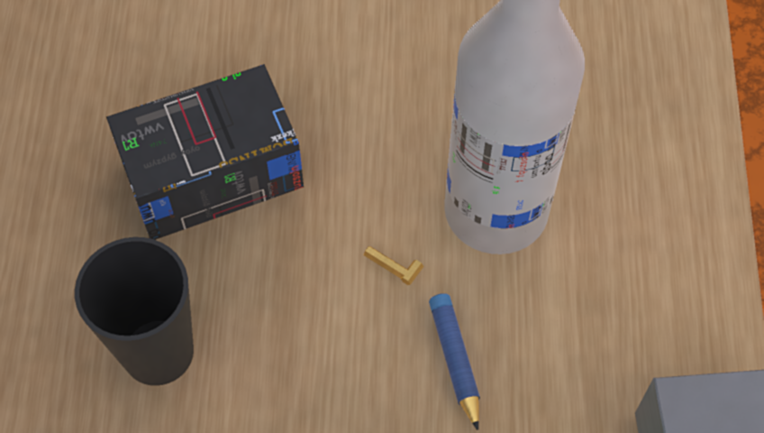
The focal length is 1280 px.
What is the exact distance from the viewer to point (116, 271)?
822 millimetres

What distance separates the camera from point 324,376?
872mm

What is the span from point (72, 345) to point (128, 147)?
5.55 inches

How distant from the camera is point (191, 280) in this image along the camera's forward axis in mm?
905

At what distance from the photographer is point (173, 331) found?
79.1cm

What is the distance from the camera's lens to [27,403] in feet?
2.831

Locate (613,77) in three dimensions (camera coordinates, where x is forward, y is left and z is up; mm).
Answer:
(985, -177, 107)

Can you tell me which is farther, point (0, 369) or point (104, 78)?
point (104, 78)

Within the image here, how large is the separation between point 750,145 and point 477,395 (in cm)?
99.0

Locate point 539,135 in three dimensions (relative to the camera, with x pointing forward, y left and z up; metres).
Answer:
(0.775, -0.095, 0.049)

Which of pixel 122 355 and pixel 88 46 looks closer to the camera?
pixel 122 355

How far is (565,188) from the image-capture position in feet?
3.082

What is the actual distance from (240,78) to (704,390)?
14.95 inches

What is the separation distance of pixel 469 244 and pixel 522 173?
116 mm

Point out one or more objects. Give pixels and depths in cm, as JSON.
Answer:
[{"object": "marker", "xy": [456, 355], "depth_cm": 86.3}, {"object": "hex key", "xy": [395, 266], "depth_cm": 90.2}]

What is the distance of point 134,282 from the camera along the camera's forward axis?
841mm

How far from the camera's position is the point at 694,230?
0.924 meters

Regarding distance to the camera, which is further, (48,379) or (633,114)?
(633,114)
